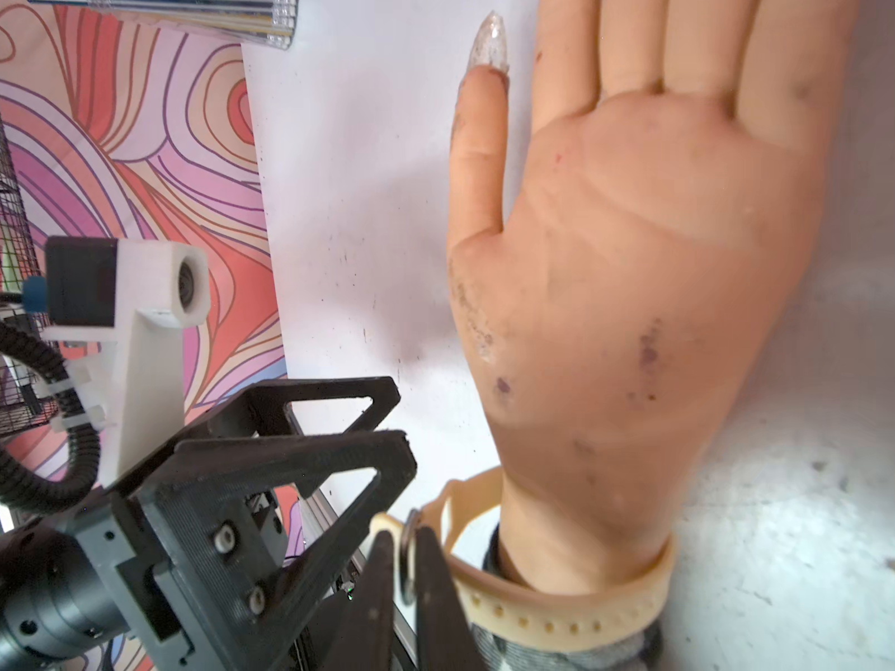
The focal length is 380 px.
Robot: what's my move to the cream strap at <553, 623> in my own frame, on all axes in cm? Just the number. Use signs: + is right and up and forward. (+3, -1, -1)
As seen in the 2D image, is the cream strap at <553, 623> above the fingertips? no
